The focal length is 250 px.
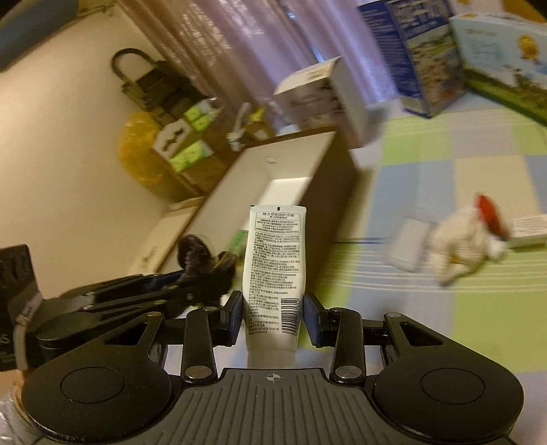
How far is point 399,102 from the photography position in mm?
523

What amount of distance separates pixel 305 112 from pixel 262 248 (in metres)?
0.429

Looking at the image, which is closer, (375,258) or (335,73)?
(375,258)

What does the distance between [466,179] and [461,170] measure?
0.023 meters

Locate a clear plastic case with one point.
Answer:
(407, 246)

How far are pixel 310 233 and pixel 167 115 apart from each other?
5.598ft

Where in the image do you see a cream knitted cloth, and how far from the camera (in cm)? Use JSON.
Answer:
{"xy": [461, 243], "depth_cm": 22.4}

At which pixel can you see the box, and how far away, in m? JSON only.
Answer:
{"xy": [291, 164], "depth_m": 0.526}

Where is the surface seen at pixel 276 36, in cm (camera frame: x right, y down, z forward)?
(3.3, -120.2, 118.2)

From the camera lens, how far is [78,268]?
1282 mm

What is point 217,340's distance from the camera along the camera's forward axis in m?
0.098

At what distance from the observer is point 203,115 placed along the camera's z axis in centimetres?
136.6

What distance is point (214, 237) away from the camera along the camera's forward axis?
1.697 feet

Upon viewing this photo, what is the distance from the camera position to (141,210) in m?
1.596

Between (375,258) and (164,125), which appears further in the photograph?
(164,125)

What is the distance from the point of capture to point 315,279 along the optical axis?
0.370 meters

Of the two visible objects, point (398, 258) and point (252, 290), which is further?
point (398, 258)

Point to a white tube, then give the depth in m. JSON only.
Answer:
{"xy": [274, 259], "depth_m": 0.154}

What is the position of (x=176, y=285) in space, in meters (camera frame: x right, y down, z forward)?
(-0.066, 0.034, 0.169)

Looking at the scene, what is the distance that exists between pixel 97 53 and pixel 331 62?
5.936ft

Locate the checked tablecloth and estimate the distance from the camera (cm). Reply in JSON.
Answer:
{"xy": [443, 164], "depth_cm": 35.0}

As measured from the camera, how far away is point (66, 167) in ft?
3.832
